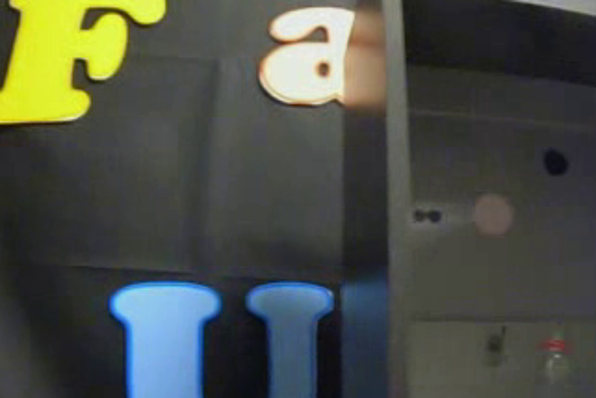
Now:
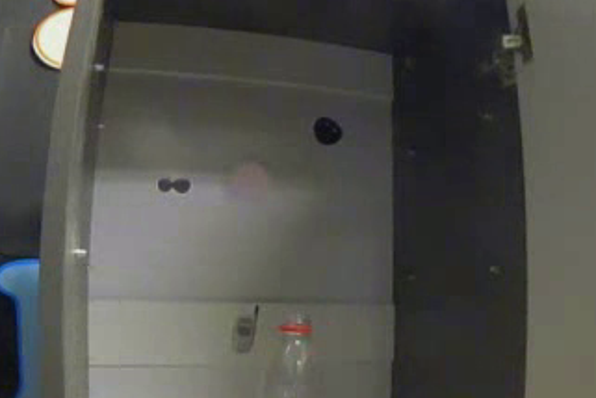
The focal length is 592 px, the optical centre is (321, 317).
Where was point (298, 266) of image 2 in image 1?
[539, 287]
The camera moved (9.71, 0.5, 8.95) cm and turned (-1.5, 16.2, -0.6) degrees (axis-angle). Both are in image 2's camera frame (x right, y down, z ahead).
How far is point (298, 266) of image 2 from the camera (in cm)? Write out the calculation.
Match in image 1: (539, 287)
Lens distortion: too large to triangulate
Estimated depth: about 70.2 cm
